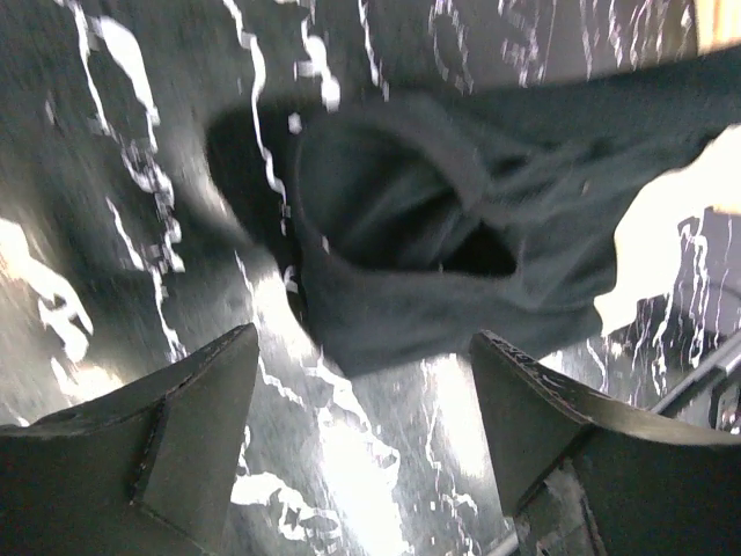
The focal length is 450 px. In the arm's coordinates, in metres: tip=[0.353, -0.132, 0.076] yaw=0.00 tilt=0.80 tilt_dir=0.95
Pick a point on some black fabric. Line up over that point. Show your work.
Black fabric: pixel (454, 217)
Where the gripper would land: (295, 295)
Offset right in the image ≈ 0.062 m
Offset up in the image ≈ 0.036 m
Image right, in the arm's axes = (cos(yaw), sin(yaw)) = (cos(0.00), sin(0.00)) = (1.000, 0.000)
Image up, in the arm's axes = (-sin(yaw), cos(yaw)) = (0.000, 1.000)
Move = offset right × image right + offset up × image up = 0.062 × (1.000, 0.000) + 0.036 × (0.000, 1.000) = (0.062, 0.036) m
Target = tip + move = (0.353, -0.132) + (0.062, 0.036) = (0.415, -0.096) m
Distance to move = √(0.062² + 0.036²) = 0.072 m
Lined up already (within 0.02 m)? 0.072 ≥ 0.02, so no
